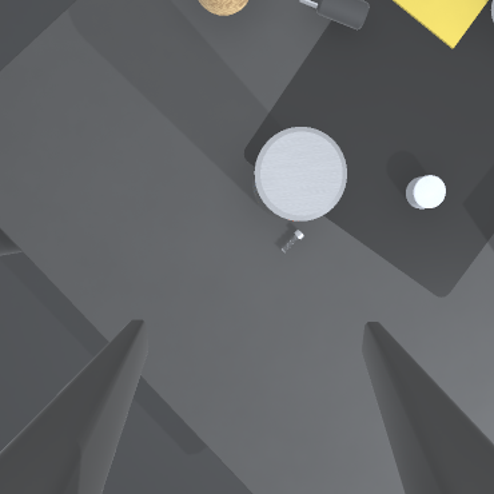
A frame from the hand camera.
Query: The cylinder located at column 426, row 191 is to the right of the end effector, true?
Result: Yep.
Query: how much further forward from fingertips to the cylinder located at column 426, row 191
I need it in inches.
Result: Roughly 11.9 in.
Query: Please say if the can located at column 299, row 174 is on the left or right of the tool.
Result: Right.
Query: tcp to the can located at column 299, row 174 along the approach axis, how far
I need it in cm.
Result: Roughly 20.5 cm.
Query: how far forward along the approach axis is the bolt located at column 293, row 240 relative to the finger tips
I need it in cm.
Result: Roughly 29.8 cm.
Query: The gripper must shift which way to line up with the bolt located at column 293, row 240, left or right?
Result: Right.
